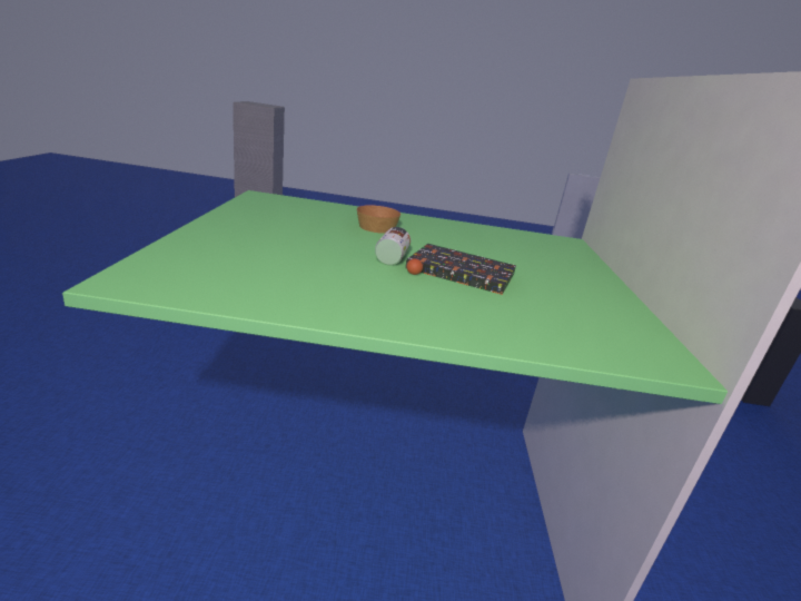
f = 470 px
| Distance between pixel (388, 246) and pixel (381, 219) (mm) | 259 |
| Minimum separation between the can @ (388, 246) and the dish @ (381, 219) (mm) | 144 |
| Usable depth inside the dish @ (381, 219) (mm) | 49 |
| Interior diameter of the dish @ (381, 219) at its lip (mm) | 135 |
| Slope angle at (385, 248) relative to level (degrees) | 90 |
